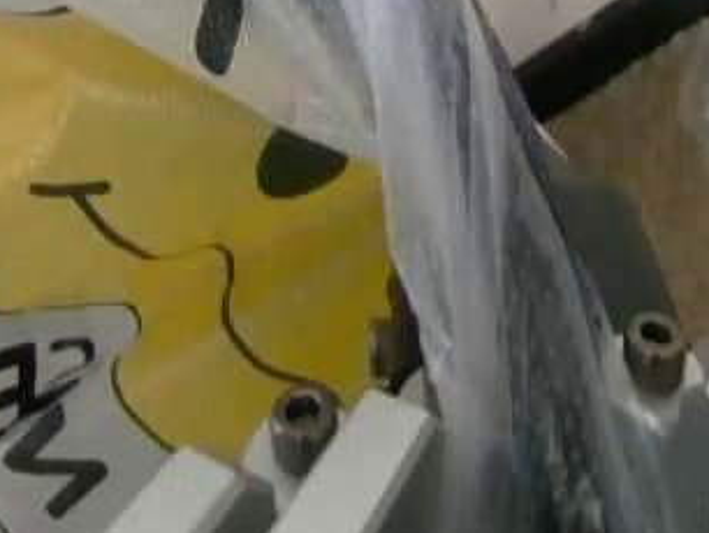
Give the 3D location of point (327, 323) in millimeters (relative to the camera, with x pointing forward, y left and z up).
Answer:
(148, 5, -8)

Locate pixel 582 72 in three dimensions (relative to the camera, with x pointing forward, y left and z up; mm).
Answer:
(530, -167, 106)

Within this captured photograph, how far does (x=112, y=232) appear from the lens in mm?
137

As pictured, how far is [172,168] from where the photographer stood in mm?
131

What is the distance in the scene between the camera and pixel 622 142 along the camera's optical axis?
1.691 feet

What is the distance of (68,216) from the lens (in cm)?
13.6

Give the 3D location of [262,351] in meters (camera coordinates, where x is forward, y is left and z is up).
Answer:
(0.150, 0.018, -0.012)

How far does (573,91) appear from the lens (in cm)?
54.1

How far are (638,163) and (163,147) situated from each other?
1.449 ft

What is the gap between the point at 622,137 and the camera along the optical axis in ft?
1.693

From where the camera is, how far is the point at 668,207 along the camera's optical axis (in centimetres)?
48.5

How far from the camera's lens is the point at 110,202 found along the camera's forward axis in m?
0.134

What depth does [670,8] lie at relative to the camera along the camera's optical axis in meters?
0.488
